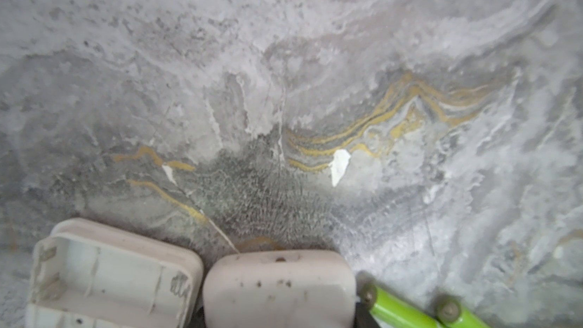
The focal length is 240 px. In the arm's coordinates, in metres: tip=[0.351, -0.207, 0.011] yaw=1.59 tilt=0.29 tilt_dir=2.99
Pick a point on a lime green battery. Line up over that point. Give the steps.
Lime green battery: pixel (386, 307)
Spot straight below the gripper: (277, 311)
Offset right in the picture ≈ 0.042 m
Offset up in the picture ≈ 0.005 m
Picture right, in the arm's axes = (cos(yaw), sin(yaw)) = (cos(1.59), sin(1.59)) = (-0.019, 1.000)
Picture up, in the arm's axes = (-sin(yaw), cos(yaw)) = (-1.000, -0.019)
Move = offset right * picture right + offset up * picture up = 0.042 * (-0.019, 1.000) + 0.005 * (-1.000, -0.019) = (-0.006, 0.042) m
Target = tip + move = (0.351, -0.207) + (-0.006, 0.042) = (0.345, -0.165) m
Length of the move = sqrt((-0.006)^2 + 0.042^2) = 0.042 m
Already lined up (within 0.02 m)? 0.042 >= 0.02, so no
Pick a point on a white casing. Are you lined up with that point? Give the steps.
White casing: pixel (115, 282)
Spot straight below the gripper: (277, 311)
Offset right in the picture ≈ -0.061 m
Offset up in the picture ≈ 0.017 m
Picture right, in the arm's axes = (cos(yaw), sin(yaw)) = (cos(1.59), sin(1.59)) = (-0.019, 1.000)
Picture up, in the arm's axes = (-sin(yaw), cos(yaw)) = (-1.000, -0.019)
Move = offset right * picture right + offset up * picture up = -0.061 * (-0.019, 1.000) + 0.017 * (-1.000, -0.019) = (-0.016, -0.061) m
Target = tip + move = (0.351, -0.207) + (-0.016, -0.061) = (0.335, -0.268) m
Length of the move = sqrt((-0.016)^2 + (-0.061)^2) = 0.063 m
Lined up (within 0.02 m)? 0.063 >= 0.02, so no
